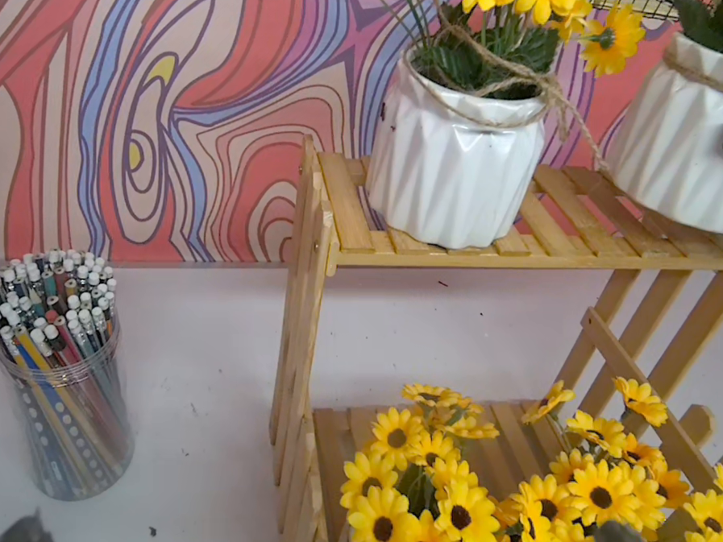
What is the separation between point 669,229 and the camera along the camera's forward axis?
0.365m

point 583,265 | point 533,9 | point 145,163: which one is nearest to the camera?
point 533,9

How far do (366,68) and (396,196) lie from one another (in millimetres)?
378

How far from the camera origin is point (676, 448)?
43.3 centimetres

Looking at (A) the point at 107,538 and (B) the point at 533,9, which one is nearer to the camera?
(B) the point at 533,9

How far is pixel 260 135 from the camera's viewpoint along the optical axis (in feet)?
2.108

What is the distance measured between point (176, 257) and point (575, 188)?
509 mm

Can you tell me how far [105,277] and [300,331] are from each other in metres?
0.146

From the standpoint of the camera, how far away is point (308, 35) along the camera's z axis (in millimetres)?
592

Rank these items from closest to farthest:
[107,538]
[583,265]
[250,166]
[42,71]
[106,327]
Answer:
1. [583,265]
2. [106,327]
3. [107,538]
4. [42,71]
5. [250,166]

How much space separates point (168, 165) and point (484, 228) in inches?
18.01

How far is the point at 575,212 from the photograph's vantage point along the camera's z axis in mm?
365

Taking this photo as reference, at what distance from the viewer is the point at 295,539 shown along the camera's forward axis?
373 millimetres

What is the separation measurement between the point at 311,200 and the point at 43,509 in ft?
1.102

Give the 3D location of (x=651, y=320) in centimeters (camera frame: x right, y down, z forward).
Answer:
(22.9, 3.5, 46.1)

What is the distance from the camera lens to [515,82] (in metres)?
0.268

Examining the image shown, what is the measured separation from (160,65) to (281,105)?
5.62 inches

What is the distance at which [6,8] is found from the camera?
0.493 m

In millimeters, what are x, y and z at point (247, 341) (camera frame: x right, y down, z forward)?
(-133, 73, 607)

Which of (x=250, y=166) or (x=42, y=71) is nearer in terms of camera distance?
(x=42, y=71)

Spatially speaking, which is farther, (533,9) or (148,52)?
(148,52)

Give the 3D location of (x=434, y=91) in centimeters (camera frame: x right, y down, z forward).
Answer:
(3.3, -8.2, 26.2)

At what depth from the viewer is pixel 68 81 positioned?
21.56 inches
